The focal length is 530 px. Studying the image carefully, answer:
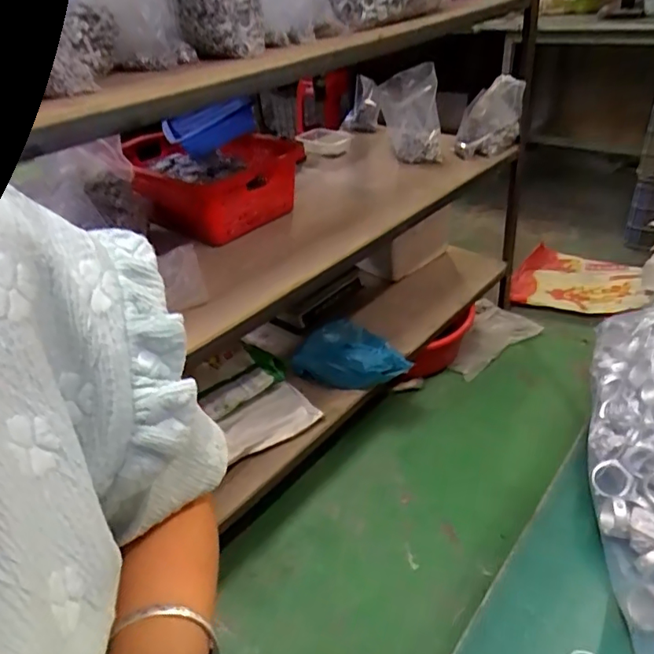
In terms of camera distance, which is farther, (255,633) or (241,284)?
(241,284)

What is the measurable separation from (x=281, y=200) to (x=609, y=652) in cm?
115.8

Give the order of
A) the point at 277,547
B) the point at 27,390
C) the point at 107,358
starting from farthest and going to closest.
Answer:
1. the point at 277,547
2. the point at 107,358
3. the point at 27,390

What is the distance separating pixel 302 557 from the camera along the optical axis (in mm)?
1124

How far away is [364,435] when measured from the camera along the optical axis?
135.1 cm

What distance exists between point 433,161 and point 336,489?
0.88 metres

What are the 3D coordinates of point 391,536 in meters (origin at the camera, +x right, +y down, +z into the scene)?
(0.143, 0.469, 1.176)

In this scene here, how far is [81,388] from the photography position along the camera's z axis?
23.1 centimetres

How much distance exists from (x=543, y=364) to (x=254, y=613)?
1059 mm

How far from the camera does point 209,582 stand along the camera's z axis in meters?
0.33

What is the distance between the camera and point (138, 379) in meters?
0.24

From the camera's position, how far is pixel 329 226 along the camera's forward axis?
1274 mm

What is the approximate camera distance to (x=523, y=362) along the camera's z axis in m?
1.62

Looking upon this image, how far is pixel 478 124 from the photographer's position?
1.41 m

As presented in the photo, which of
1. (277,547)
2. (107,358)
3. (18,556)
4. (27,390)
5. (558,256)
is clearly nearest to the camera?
(18,556)

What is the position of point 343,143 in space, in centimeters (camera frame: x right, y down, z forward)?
(5.1, -55.7, 159.5)

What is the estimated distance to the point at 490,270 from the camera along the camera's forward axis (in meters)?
1.46

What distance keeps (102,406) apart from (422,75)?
1.48 metres

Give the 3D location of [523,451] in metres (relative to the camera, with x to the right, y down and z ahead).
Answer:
(0.495, 0.313, 1.322)

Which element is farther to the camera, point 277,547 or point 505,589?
point 277,547

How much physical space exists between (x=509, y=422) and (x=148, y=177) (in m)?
1.08

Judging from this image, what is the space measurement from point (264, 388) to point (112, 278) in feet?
3.23

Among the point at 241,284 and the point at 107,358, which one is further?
the point at 241,284
